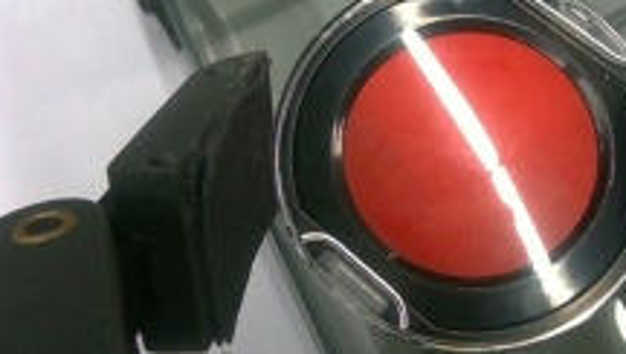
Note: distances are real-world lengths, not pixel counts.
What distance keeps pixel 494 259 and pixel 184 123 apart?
0.044m

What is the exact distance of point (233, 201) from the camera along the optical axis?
8.4 centimetres

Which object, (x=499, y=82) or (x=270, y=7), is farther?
(x=270, y=7)

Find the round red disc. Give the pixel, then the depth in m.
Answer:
(473, 158), 0.085 m

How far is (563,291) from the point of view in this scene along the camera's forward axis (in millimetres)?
83

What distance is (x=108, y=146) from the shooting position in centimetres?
16.8

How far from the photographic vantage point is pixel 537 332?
0.274 feet

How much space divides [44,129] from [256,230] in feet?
0.333

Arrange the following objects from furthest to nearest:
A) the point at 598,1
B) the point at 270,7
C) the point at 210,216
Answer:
the point at 270,7 → the point at 598,1 → the point at 210,216

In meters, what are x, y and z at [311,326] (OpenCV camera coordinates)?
(0.001, 0.032, 0.144)

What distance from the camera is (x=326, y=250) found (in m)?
0.090

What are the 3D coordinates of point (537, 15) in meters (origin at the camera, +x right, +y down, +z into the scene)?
(0.032, -0.023, 0.086)

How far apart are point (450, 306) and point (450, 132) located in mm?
24

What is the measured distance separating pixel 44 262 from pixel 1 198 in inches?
4.42

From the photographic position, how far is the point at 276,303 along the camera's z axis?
0.148m

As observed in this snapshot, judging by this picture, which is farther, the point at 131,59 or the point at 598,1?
the point at 131,59

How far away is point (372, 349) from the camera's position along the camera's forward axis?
0.457 feet

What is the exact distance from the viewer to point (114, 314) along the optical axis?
6.1 centimetres
